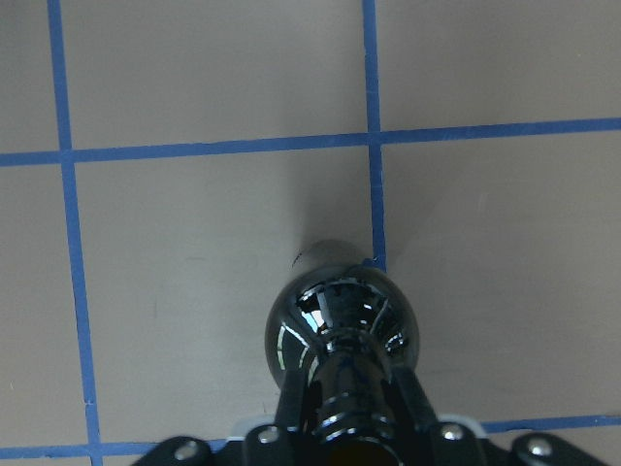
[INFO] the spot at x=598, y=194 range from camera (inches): 13.8
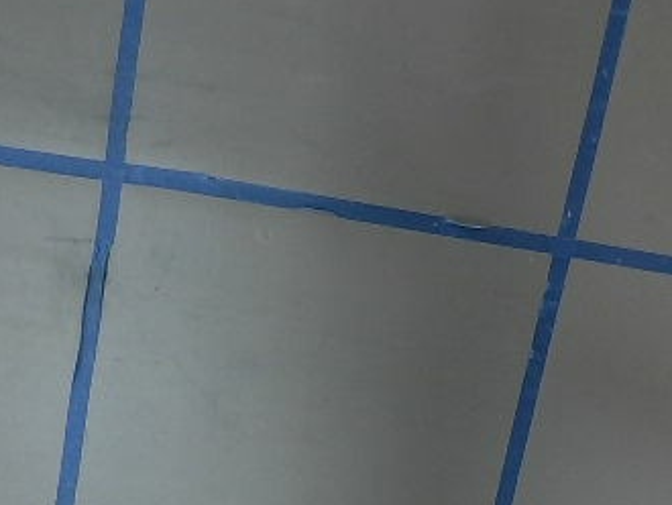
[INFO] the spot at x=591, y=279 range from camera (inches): 20.3
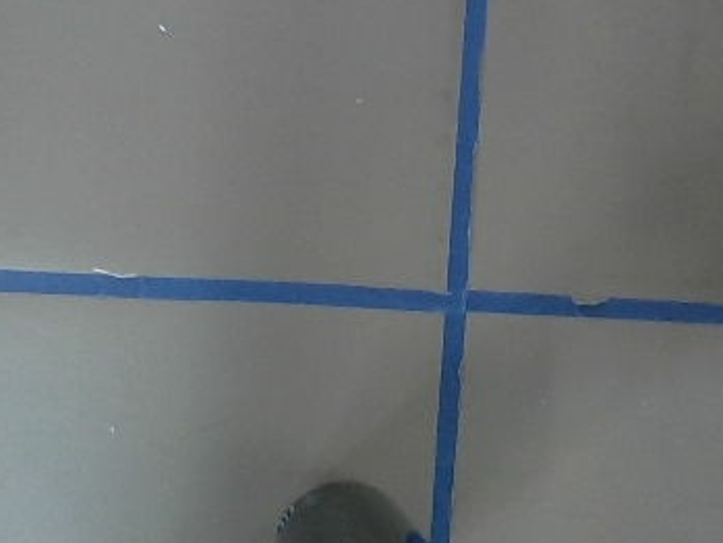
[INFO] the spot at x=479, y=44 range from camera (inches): 17.6
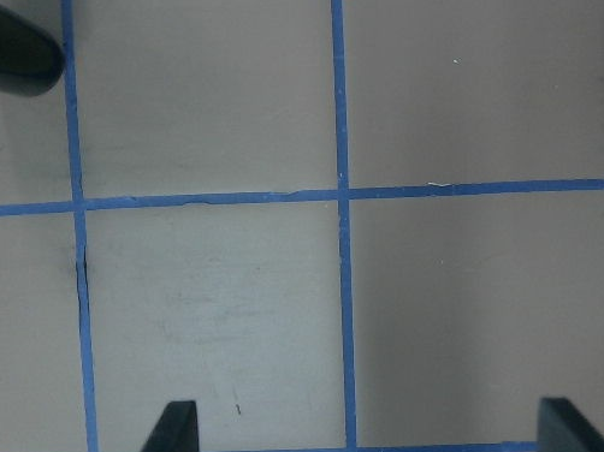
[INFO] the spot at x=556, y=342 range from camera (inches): 19.5
